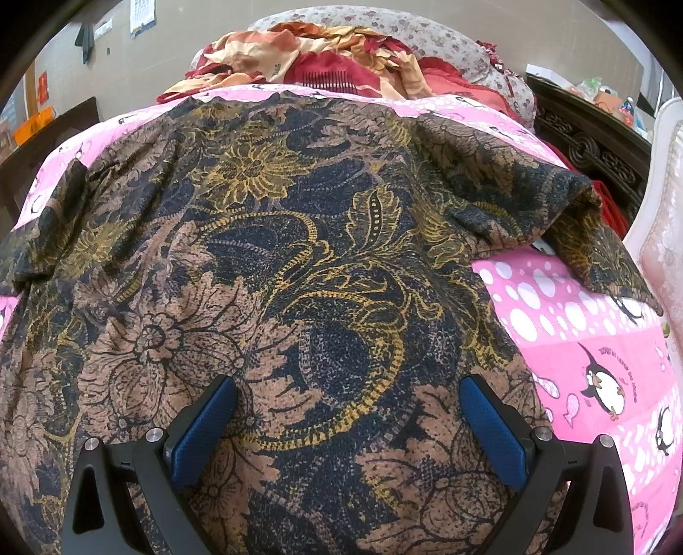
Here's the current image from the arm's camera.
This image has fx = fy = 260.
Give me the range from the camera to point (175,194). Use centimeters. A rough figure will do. Around 17 cm
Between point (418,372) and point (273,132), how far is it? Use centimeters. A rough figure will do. Around 22 cm
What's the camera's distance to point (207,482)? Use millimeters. Around 72 mm
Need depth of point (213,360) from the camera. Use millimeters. Around 103 mm
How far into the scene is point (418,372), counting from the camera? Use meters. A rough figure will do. Around 0.10 m
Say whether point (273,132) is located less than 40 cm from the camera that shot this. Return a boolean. True
